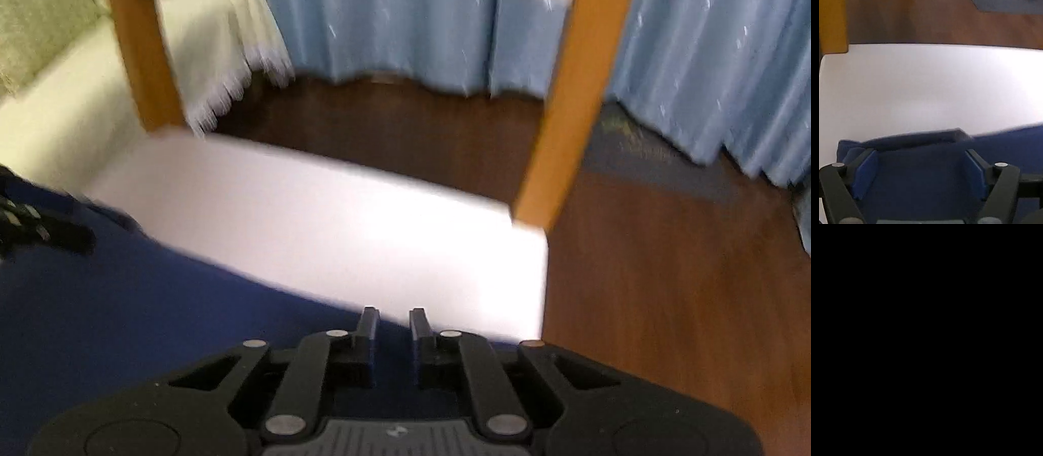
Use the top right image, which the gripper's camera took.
| dist the white chair seat at (x=937, y=89) to the navy blue cloth at (x=1032, y=155) (m) | 0.11 |
| depth of the point at (x=942, y=187) (m) | 0.14 |
| farther of the navy blue cloth at (x=1032, y=155) and the point at (x=978, y=85) | point at (x=978, y=85) |
